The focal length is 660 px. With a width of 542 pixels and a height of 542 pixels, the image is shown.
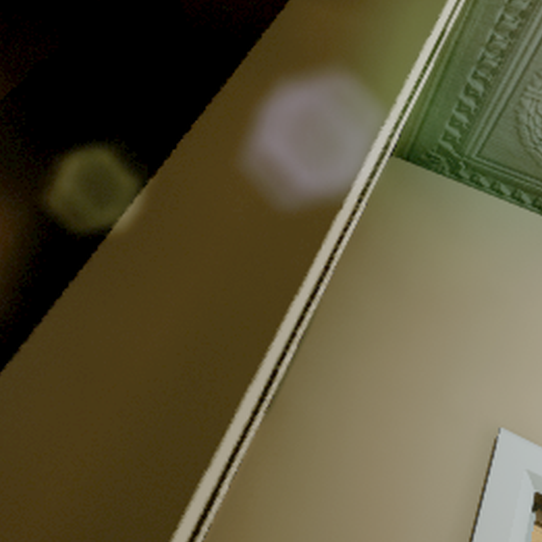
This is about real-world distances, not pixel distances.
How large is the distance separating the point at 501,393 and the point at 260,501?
2.16 feet

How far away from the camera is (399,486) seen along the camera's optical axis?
5.34 feet

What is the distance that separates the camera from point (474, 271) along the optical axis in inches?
77.1

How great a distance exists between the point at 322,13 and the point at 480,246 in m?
1.44

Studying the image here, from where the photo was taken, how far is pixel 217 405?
1.49ft

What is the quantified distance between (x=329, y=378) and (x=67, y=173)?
0.97 metres

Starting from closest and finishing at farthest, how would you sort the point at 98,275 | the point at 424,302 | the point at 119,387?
the point at 119,387 < the point at 98,275 < the point at 424,302

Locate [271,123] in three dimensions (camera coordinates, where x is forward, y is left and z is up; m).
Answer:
(0.59, 0.00, 0.13)

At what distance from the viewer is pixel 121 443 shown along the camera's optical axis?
1.42 ft

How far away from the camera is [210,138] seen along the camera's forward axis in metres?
0.57

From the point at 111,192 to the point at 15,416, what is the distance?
788mm

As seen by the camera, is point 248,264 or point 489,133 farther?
point 489,133

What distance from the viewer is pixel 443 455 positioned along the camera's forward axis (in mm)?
1679

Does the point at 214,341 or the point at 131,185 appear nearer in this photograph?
the point at 214,341

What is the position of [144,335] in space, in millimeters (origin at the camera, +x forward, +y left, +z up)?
(471, 91, -43)

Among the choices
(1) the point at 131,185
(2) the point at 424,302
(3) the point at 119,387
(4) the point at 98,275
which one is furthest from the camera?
(2) the point at 424,302

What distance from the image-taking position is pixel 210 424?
1.47ft

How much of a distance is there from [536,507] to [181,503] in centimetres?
147

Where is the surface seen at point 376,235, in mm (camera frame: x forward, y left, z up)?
(1977, -295, 115)

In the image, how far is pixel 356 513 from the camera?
5.20 ft

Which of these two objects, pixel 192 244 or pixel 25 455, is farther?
pixel 192 244

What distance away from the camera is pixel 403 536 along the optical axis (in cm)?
158

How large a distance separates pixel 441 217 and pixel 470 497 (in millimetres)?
774
